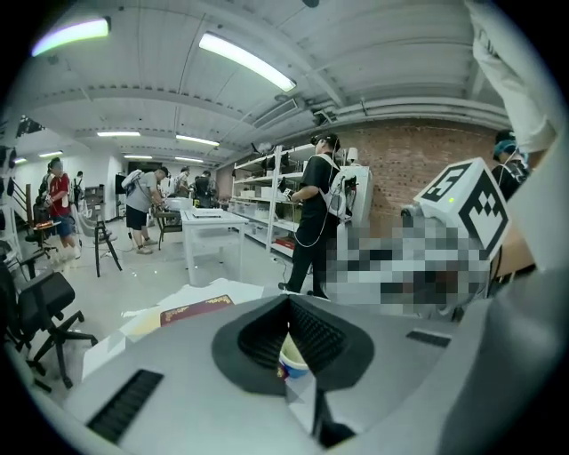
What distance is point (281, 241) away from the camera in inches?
98.65

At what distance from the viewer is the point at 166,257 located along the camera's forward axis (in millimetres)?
1770

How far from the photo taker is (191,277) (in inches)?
40.44

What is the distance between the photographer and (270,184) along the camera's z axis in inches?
121.92

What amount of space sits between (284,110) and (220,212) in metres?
2.137

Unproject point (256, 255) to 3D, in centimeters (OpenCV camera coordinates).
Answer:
(-49.3, 49.9, 238.9)

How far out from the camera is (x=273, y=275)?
183.0 centimetres

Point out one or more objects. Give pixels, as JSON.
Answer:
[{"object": "cup", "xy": [293, 361]}]

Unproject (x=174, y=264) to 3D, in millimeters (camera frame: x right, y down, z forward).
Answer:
(-1624, 541, 1646)

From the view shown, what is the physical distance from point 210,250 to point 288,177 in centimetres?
191.6

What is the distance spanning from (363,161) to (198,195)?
12.466 feet

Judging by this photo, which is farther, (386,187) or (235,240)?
(386,187)

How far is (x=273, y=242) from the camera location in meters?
2.615

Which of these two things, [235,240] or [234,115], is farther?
[234,115]

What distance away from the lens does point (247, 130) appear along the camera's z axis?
10.273 feet

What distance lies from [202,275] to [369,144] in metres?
3.083

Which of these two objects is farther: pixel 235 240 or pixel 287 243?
pixel 287 243

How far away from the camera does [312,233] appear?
1094mm
